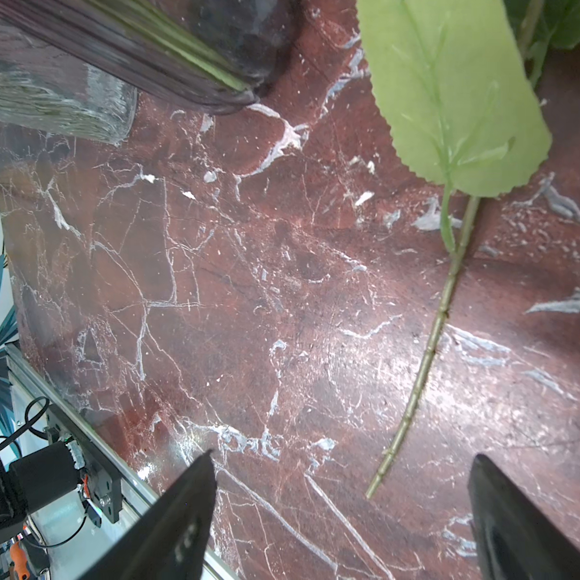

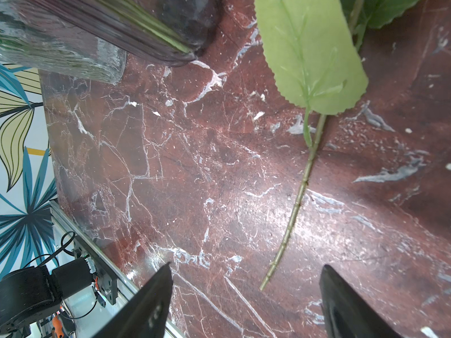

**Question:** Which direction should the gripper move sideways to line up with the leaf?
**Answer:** right

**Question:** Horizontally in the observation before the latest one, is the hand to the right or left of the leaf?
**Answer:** left

